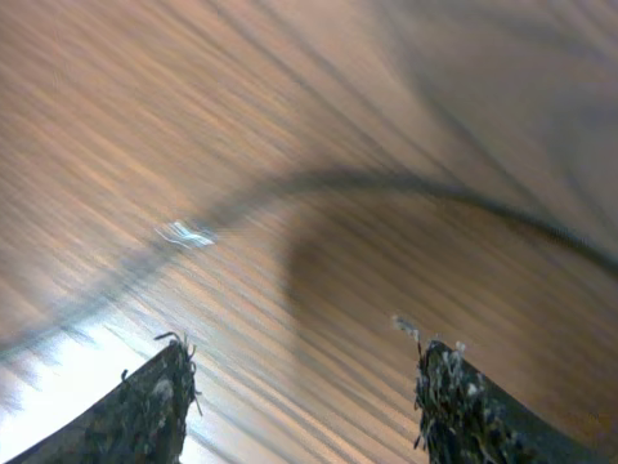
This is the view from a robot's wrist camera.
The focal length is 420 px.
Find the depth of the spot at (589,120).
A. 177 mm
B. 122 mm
A
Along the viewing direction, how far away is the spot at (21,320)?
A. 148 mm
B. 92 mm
A
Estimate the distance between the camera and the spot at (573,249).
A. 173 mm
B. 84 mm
A
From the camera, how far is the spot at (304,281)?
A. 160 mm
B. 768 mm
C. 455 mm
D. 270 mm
A
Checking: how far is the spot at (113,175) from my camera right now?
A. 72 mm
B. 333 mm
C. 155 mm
C
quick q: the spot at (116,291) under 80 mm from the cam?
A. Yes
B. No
B
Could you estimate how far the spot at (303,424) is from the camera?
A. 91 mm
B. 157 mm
B
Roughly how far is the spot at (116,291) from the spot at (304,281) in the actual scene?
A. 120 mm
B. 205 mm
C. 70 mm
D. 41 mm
C
